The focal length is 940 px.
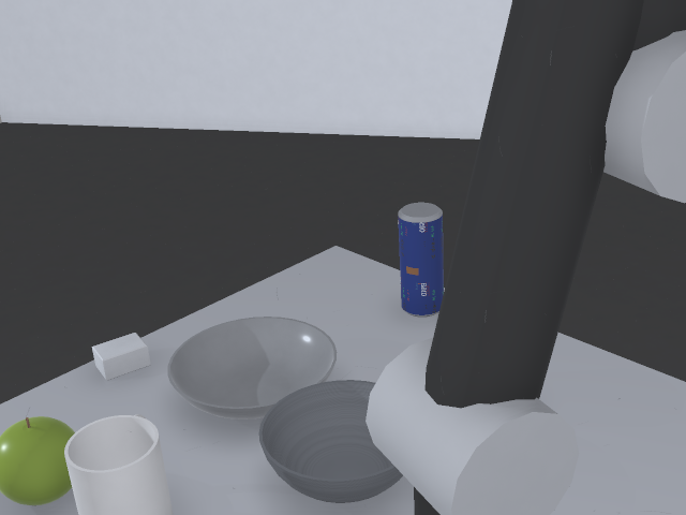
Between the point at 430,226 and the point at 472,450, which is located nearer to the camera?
the point at 472,450

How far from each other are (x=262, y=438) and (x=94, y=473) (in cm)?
16.0

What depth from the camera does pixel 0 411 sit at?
103.0 cm

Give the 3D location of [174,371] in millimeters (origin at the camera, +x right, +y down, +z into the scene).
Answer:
(-182, 123, 1015)

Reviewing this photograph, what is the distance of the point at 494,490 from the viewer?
60.3 centimetres

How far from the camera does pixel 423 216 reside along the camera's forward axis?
3.617 feet

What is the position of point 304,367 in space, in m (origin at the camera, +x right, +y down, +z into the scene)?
(-0.043, 0.123, 1.054)

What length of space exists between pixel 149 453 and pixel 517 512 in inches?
12.71

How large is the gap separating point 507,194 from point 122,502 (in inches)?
16.99

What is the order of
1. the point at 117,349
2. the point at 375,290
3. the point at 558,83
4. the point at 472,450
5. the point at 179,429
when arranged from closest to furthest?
the point at 558,83
the point at 472,450
the point at 179,429
the point at 117,349
the point at 375,290

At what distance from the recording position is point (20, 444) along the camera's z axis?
2.795ft

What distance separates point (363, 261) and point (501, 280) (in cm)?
73.1

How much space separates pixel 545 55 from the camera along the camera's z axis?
53.8 cm

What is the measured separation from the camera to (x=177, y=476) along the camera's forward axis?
2.991ft

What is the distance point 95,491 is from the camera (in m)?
0.78

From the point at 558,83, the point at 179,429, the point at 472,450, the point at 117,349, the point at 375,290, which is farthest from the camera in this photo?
the point at 375,290

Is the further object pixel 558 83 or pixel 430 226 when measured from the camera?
pixel 430 226

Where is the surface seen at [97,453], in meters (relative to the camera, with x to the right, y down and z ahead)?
(-0.220, 0.175, 0.842)

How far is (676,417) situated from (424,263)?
0.33 m

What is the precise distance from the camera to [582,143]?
55.1 cm

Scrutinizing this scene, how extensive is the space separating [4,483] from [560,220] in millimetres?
568

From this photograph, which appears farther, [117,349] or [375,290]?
[375,290]

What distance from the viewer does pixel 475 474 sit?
589 mm
